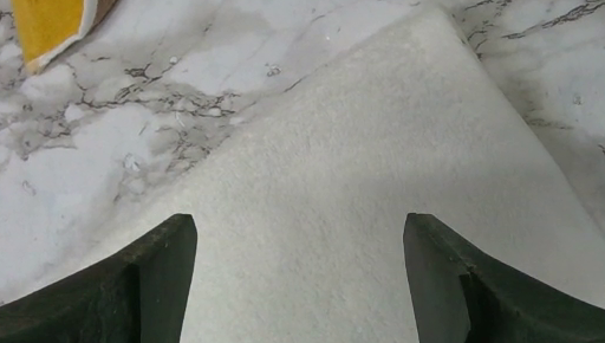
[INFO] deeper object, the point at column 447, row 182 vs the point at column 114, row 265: The point at column 447, row 182
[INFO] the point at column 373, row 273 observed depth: 21.5 cm
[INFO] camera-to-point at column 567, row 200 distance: 17.5 cm
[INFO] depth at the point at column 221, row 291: 24.7 cm
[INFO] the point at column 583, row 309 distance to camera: 7.8 cm
